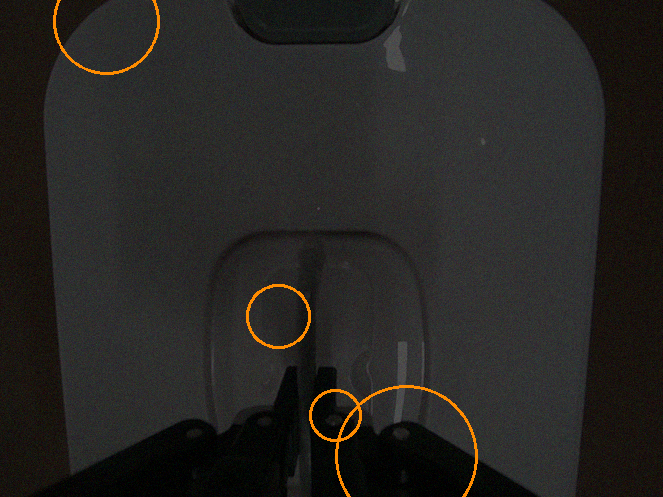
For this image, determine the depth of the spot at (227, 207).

About 16.5 centimetres.

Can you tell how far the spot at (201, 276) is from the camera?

Estimated at 17.0 centimetres.

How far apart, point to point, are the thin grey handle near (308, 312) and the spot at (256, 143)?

Around 7.0 centimetres.

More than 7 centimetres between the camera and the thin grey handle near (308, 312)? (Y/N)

Y

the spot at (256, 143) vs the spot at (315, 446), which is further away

The spot at (256, 143) sits farther back.

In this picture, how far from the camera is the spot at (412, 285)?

16.8 centimetres or so.

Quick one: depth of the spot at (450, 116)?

It's about 15.7 centimetres away.

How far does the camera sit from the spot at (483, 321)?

Maybe 16.6 centimetres.

